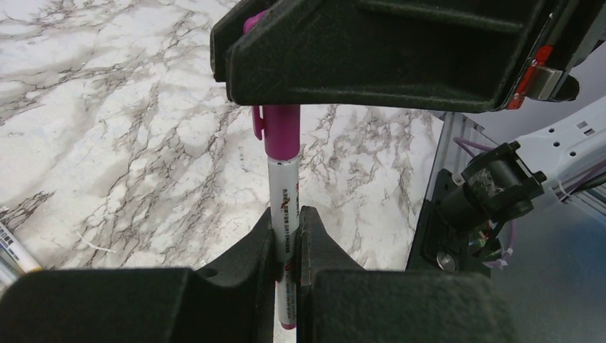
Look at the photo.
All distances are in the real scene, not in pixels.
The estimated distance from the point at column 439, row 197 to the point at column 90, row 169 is 484 mm.
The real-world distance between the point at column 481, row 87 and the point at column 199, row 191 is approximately 327 mm.
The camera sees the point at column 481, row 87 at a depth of 92 mm.
